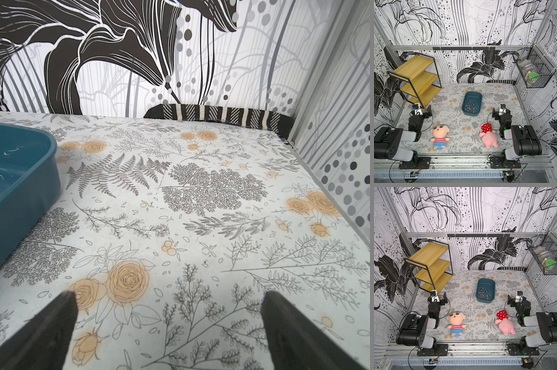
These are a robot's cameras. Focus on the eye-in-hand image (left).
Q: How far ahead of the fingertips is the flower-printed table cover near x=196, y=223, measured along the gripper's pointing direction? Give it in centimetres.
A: 14 cm
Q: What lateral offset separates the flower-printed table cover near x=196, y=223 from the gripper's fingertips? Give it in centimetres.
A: right: 3 cm
